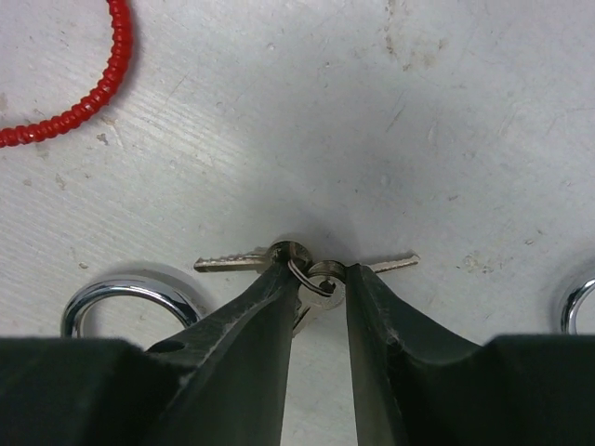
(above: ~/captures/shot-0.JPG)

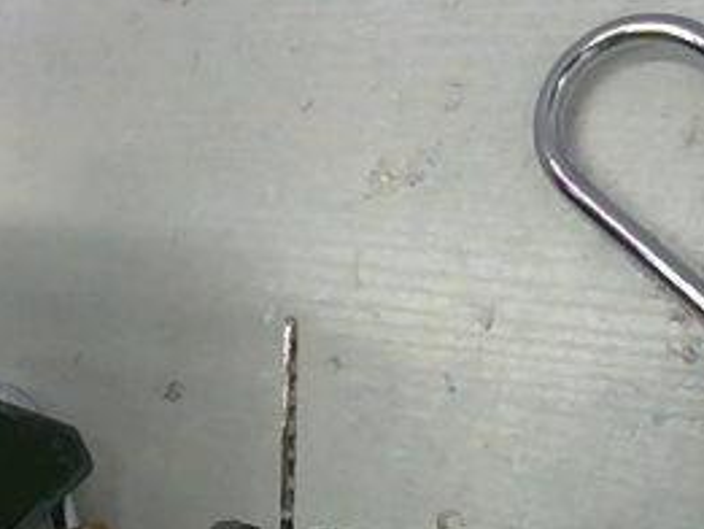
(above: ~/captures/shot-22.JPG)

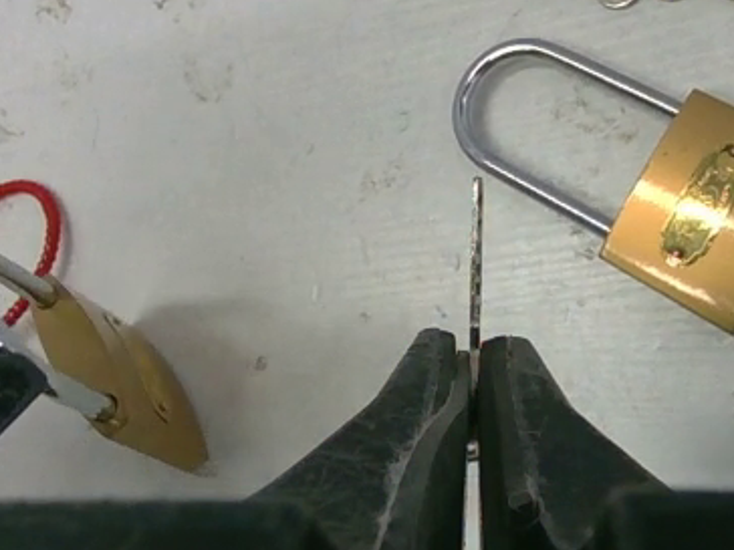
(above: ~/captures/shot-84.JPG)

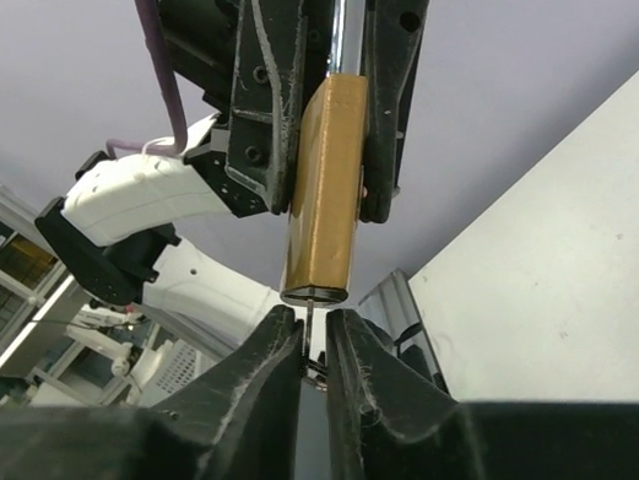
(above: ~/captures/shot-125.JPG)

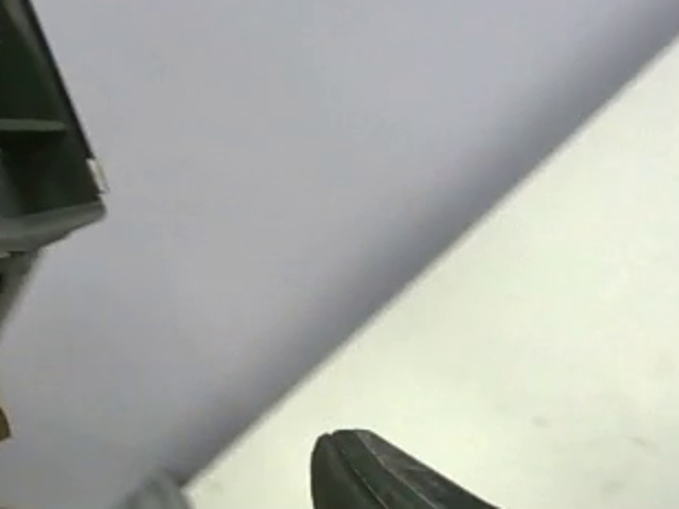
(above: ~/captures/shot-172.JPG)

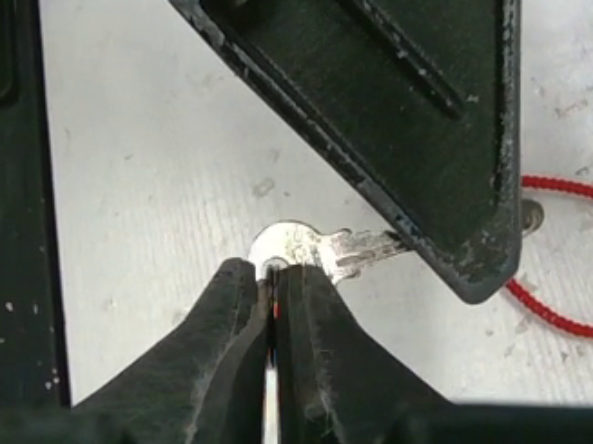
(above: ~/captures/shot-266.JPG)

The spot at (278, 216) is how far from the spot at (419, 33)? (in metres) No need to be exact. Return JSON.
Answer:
{"estimate_m": 0.23}
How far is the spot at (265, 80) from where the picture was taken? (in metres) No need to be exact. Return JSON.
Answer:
{"estimate_m": 0.14}
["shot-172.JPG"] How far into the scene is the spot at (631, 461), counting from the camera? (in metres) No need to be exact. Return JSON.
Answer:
{"estimate_m": 0.59}
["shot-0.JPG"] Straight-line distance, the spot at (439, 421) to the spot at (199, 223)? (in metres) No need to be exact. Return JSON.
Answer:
{"estimate_m": 0.11}
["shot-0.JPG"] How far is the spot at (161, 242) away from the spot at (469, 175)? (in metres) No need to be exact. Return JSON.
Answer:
{"estimate_m": 0.11}
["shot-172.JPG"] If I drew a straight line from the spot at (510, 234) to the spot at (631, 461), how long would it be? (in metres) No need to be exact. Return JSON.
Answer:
{"estimate_m": 0.27}
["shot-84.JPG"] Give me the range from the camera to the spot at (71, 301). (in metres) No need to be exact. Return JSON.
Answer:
{"estimate_m": 0.30}
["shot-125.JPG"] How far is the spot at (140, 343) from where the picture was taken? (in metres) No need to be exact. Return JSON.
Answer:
{"estimate_m": 1.52}
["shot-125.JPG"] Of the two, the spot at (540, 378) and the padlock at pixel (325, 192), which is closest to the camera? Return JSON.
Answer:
{"estimate": "padlock at pixel (325, 192)"}
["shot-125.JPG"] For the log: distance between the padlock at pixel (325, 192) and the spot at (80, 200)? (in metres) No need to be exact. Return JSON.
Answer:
{"estimate_m": 0.39}
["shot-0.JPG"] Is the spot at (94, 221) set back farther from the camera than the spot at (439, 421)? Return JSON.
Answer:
{"estimate": true}
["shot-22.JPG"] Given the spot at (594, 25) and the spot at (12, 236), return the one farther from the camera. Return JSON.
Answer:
{"estimate": "spot at (12, 236)"}
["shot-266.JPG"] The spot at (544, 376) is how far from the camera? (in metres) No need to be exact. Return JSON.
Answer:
{"estimate_m": 0.33}
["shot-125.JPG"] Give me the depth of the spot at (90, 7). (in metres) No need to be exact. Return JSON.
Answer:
{"estimate_m": 0.66}
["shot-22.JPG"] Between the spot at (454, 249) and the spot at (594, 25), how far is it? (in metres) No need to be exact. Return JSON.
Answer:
{"estimate_m": 0.06}
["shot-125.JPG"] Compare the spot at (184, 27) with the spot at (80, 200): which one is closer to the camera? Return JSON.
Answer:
{"estimate": "spot at (184, 27)"}
